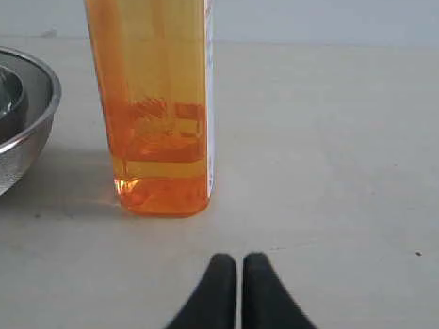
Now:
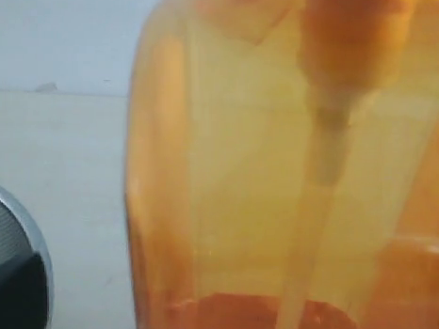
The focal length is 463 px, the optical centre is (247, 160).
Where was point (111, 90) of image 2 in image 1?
hidden
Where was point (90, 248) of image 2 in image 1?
[77, 110]
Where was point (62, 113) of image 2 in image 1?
[57, 47]
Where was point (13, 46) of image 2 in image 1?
[22, 3]
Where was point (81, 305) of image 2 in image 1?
[73, 132]
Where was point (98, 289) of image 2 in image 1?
[82, 126]
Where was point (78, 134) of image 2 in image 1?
[68, 58]
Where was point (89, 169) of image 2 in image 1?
[75, 75]
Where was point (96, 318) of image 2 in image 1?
[81, 136]
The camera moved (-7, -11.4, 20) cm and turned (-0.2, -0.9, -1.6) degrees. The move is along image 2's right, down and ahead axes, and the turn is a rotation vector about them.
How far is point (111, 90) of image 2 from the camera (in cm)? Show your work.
In image 1: hidden, so can't triangulate
Depth by eye: about 43.6 cm
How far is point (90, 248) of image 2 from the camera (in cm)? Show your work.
In image 1: (77, 110)
Lens distortion: small
With the camera's turn undone = (77, 110) rotated by (0.2, 0.9, 1.6) degrees = (87, 104)
Disparity in y = 104 - 248 = -144 px
Pixels from centre = 104 - 160 = -56 px
Depth = (focal length * move down - pixels from centre * move ahead) / disparity = (463 * (-11.4) - (-56) * 20) / (-144) = (-5278.2 - (-1120)) / (-144) = -4158.2 / (-144) = 28.9 cm
